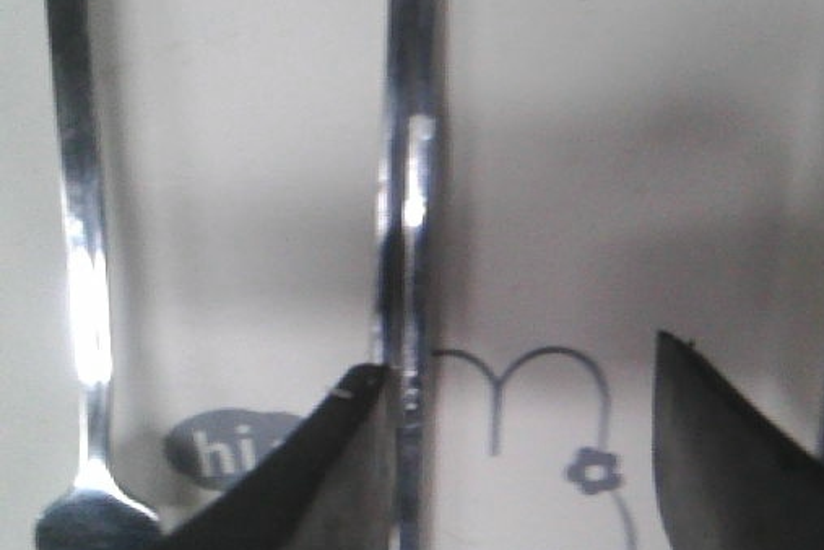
In this wrist-cam shot, is the spoon at (95, 528) right of the fingers? Answer yes or no. No
How far ahead of your fingertips is the spoon at (95, 528), counting only the way the gripper faces? Approximately 1.8 cm.
